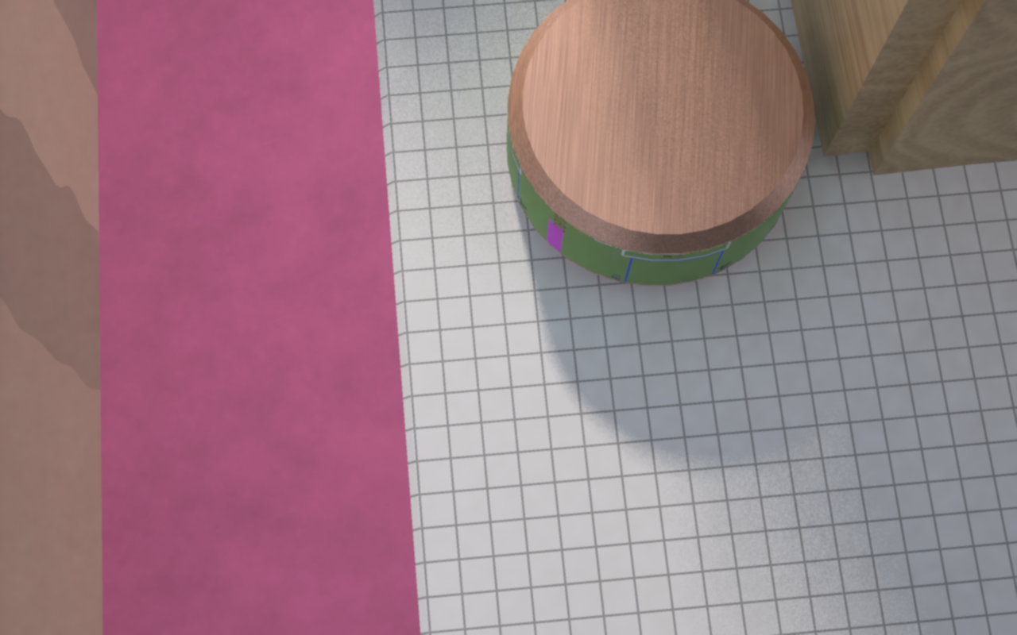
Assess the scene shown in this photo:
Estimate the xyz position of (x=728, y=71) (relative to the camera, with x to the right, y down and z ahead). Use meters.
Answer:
(0.061, -0.068, 0.399)

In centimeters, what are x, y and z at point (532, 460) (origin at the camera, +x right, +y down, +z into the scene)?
(0.7, 4.0, 40.1)

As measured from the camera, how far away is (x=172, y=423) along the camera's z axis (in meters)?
1.308

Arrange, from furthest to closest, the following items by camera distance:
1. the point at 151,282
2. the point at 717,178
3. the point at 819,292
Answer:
the point at 151,282 > the point at 819,292 > the point at 717,178

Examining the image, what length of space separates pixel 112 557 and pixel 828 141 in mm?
995

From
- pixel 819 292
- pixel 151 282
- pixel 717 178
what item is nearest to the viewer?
pixel 717 178

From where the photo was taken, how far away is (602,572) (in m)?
0.392

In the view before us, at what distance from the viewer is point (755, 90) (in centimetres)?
39.7

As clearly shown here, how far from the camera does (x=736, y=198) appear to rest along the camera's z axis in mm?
387

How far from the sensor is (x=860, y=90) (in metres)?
0.385

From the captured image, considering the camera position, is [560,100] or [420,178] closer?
[560,100]

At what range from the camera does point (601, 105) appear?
15.55 inches

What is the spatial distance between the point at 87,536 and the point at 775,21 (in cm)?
94.3

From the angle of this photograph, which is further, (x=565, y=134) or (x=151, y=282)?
(x=151, y=282)

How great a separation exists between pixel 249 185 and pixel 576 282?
1.006 meters

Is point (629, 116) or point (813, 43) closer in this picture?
point (629, 116)

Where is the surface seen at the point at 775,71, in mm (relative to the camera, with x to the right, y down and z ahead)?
(74, -68, 399)

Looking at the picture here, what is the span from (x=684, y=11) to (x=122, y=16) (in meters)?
1.135

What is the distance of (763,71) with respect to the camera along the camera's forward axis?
1.308 feet

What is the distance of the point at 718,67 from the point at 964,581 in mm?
155

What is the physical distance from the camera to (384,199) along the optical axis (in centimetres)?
137.6

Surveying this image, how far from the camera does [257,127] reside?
4.585ft

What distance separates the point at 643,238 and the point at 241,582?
0.956 metres
